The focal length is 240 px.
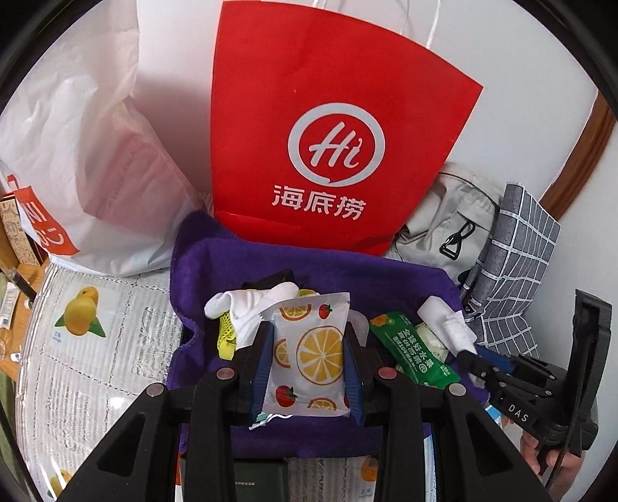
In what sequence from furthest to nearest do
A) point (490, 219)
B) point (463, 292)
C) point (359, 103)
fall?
point (463, 292)
point (490, 219)
point (359, 103)

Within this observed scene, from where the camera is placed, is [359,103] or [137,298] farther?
[137,298]

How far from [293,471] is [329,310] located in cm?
17.4

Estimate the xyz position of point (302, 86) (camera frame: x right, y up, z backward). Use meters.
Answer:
(-0.002, 0.138, -0.141)

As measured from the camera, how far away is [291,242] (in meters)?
0.283

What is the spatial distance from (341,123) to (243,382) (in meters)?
0.190

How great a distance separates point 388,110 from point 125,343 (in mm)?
333

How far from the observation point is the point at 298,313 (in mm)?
123

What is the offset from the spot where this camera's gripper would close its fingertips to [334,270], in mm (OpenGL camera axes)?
(36, 32, -153)

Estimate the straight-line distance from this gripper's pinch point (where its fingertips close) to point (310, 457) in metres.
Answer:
0.124

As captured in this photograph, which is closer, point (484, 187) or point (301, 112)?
point (301, 112)

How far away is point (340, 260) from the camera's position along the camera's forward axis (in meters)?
0.278

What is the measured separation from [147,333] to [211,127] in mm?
212

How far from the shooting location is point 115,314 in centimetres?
19.8

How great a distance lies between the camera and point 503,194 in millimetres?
234

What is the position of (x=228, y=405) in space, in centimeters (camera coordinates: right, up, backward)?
(-2.5, -4.4, -6.4)

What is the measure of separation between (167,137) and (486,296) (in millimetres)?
488

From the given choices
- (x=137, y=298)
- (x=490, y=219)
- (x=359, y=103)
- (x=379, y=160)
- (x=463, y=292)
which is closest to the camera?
(x=359, y=103)

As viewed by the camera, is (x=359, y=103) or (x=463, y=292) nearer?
(x=359, y=103)

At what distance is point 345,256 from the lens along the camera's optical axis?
27.9cm

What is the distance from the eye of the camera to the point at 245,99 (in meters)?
0.148

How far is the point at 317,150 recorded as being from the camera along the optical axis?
0.619 feet

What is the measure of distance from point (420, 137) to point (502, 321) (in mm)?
373

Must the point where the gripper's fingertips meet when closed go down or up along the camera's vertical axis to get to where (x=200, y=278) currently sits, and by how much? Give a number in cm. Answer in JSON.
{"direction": "up", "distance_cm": 2.5}

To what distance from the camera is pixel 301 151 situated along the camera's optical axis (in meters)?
0.190

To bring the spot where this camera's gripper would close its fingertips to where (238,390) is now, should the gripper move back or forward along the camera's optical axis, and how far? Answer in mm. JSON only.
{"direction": "back", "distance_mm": 59}

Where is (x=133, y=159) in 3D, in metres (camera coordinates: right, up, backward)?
(-0.141, 0.089, -0.141)
